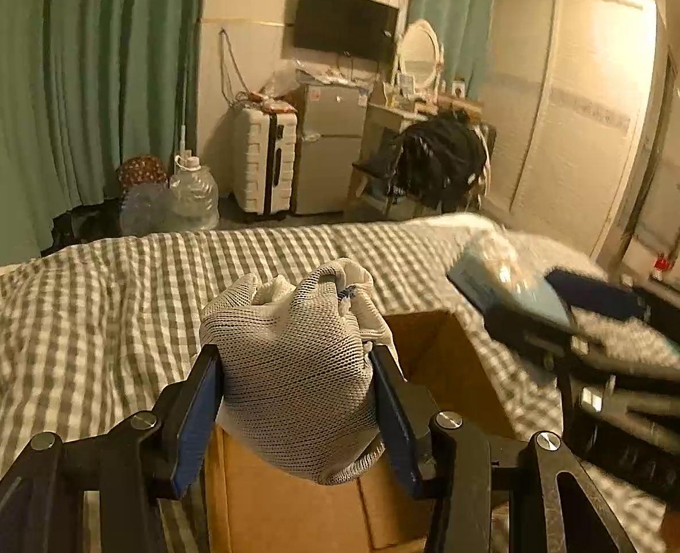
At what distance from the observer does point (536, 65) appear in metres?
2.041

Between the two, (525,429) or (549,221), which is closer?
(525,429)

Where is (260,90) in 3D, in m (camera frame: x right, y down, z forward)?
(-0.453, -1.121, 1.884)

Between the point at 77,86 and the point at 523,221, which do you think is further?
the point at 523,221

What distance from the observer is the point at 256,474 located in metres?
0.265

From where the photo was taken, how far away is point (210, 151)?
1992mm

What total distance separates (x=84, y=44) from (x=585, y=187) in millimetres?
3282

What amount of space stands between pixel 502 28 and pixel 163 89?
2.674m

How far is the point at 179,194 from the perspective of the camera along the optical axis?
1.426m

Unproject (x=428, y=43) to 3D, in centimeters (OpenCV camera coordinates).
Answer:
(70.9, -169.0, 213.4)

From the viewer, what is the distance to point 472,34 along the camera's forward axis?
226.3cm

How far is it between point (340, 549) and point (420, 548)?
99mm

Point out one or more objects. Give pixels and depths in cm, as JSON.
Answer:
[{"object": "checked bedcover", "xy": [39, 330], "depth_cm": 22.0}, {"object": "open brown cardboard box", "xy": [301, 519], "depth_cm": 24.0}, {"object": "bunched white knit glove", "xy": [293, 376], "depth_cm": 9.8}]

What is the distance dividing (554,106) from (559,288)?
269.7 centimetres

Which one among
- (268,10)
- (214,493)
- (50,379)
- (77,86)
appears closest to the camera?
(214,493)

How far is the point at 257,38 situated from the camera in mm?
1716

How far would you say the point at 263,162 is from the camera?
1775 millimetres

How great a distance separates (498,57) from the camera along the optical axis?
91.68 inches
